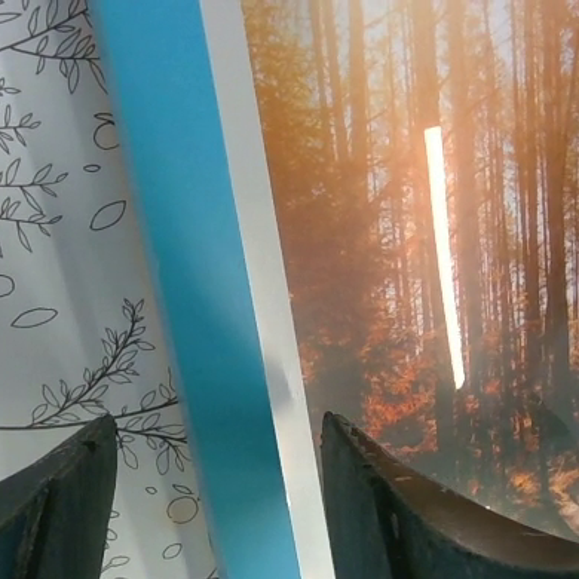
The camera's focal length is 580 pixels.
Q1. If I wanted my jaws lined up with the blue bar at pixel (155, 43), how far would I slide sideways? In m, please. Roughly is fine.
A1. 0.01 metres to the left, approximately.

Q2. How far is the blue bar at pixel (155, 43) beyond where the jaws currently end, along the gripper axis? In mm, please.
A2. Still 38 millimetres.

